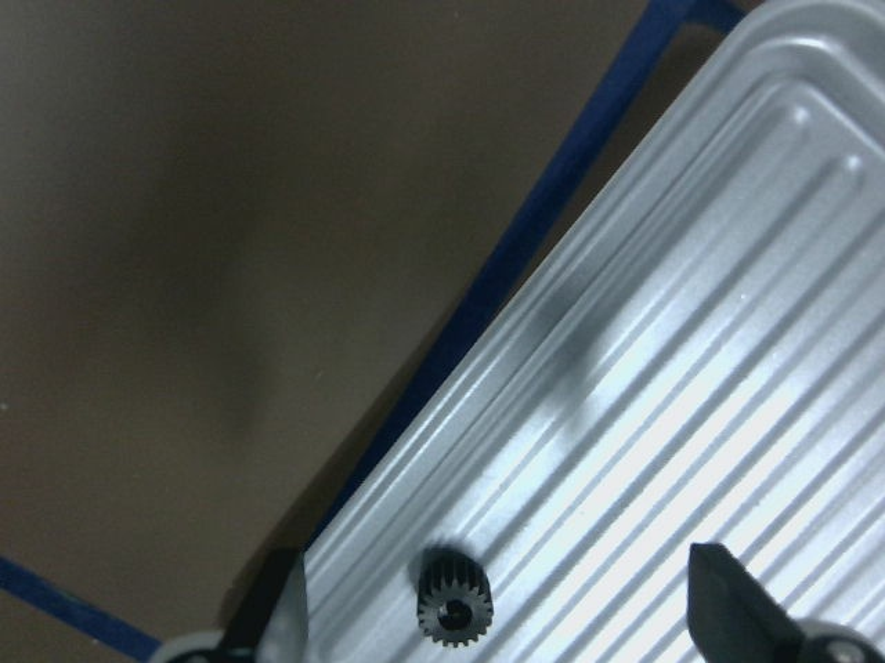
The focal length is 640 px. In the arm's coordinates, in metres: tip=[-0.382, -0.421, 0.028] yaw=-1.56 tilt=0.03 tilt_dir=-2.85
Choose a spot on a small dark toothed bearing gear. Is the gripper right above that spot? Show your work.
Small dark toothed bearing gear: at (457, 611)
Where the gripper would land: (485, 515)
Error right in the picture ≈ -0.009 m
Error up in the picture ≈ -0.024 m
Picture right, in the arm's axes = (cos(yaw), sin(yaw)) = (cos(-1.56), sin(-1.56)) = (0.011, -1.000)
Picture up, in the arm's axes = (-sin(yaw), cos(yaw)) = (1.000, 0.011)
Move = error right × picture right + error up × picture up = -0.009 × (0.011, -1.000) + (-0.024) × (1.000, 0.011) = (-0.024, 0.009) m
Target = tip + move = (-0.382, -0.421) + (-0.024, 0.009) = (-0.406, -0.412) m
Length of the move = √((-0.024)² + 0.009²) = 0.026 m
Lined up (within 0.02 m)? 0.026 ≥ 0.02, so no
